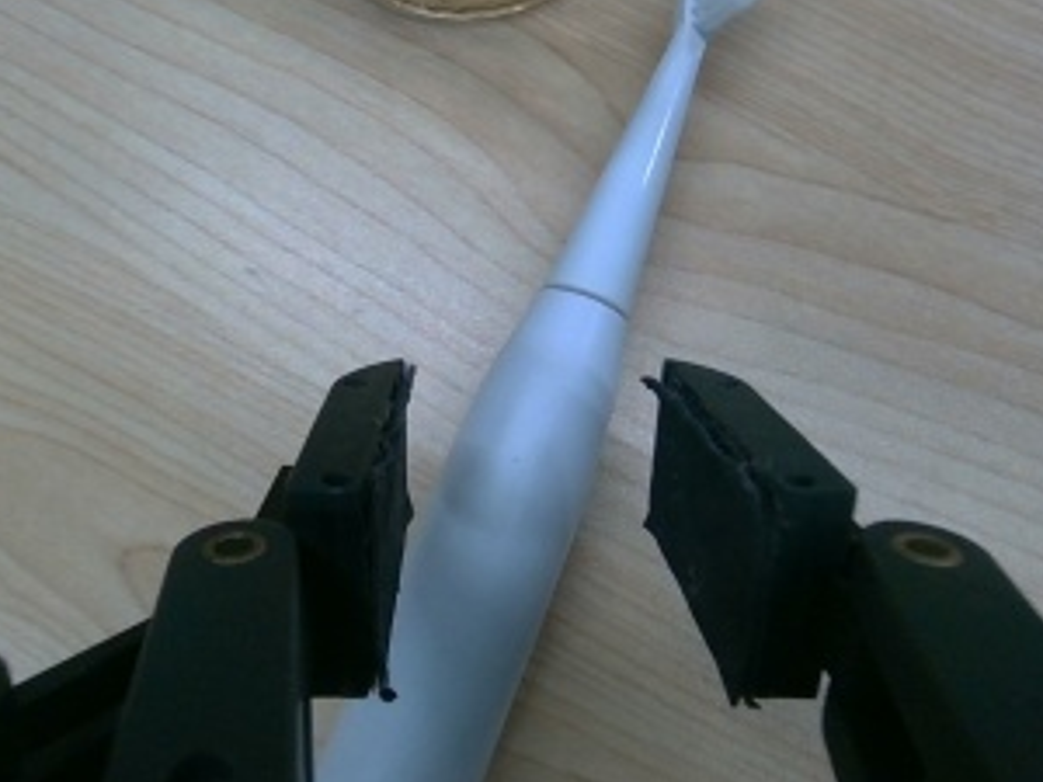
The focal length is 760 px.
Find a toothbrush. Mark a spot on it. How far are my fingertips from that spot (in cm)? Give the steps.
Where the fingertips would meet: pixel (527, 415), depth ≈ 11.2 cm
Toothbrush: pixel (488, 557), depth ≈ 11.5 cm
Ahead = object depth − fingertip depth = 11.5 − 11.2 = 0.3 cm
Right of the fingertips ≈ -0.6 cm
Down from the fingertips ≈ 2.2 cm
Straight-line distance = √(ahead² + right² + down²) = √(0.3² + (-0.6)² + 2.2²) = 2.3 cm
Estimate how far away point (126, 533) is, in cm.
14.3
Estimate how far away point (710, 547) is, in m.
0.08
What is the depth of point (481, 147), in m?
0.15
